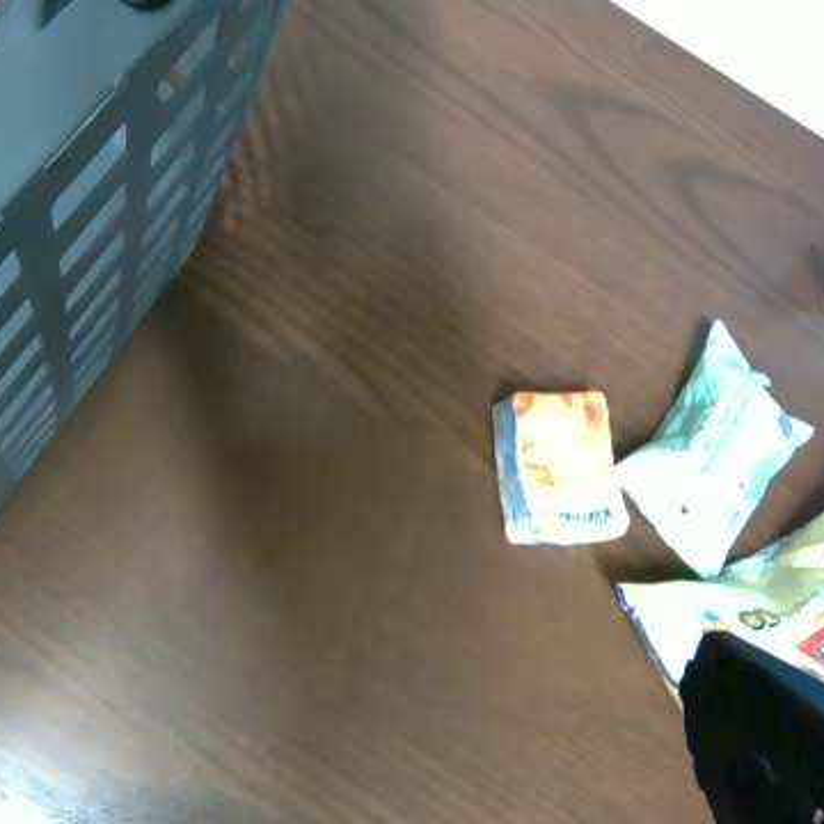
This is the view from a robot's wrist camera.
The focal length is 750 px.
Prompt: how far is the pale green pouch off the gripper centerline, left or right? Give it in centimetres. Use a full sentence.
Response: The lateral offset of the pale green pouch from the gripper fingertips is 19.0cm right.

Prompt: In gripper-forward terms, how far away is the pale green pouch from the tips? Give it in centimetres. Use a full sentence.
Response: Measured along the approach axis, the fingertips are short of the pale green pouch by 25.1cm.

